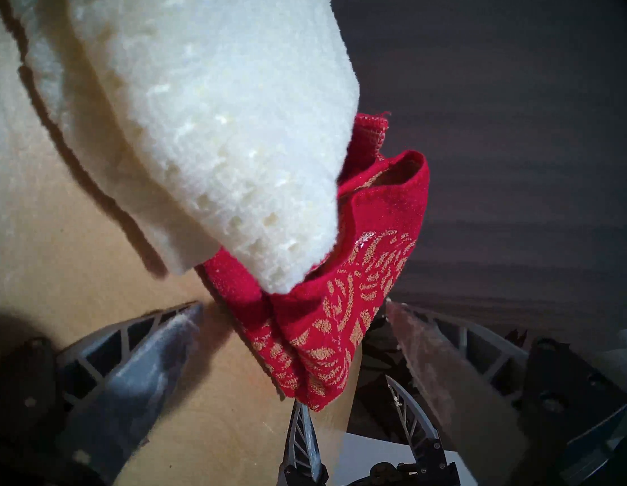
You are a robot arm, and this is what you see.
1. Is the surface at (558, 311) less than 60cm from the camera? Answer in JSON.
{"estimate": false}
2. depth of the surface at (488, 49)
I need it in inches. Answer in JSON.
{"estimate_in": 24.4}
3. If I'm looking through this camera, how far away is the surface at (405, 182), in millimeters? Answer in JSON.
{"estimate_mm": 174}
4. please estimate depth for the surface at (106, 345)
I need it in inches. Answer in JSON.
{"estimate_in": 2.6}
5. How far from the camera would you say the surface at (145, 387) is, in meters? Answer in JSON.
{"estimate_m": 0.065}
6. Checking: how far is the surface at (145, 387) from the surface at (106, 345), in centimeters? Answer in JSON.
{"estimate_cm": 1.5}
